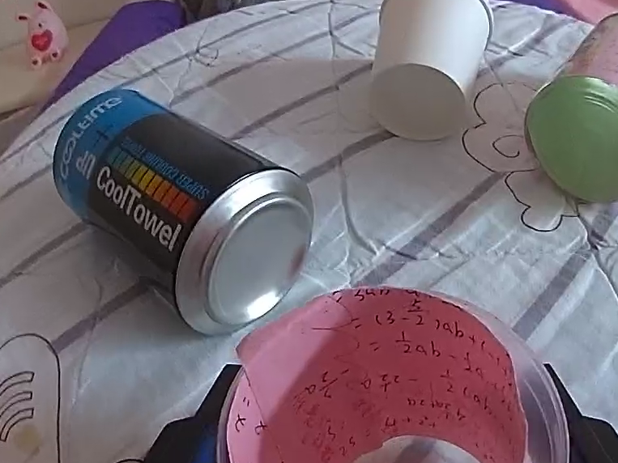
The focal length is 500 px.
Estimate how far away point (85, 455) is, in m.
0.140
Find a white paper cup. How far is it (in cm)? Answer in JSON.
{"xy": [427, 66], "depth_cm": 23.4}
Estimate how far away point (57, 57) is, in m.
0.952
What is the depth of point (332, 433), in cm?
11.5
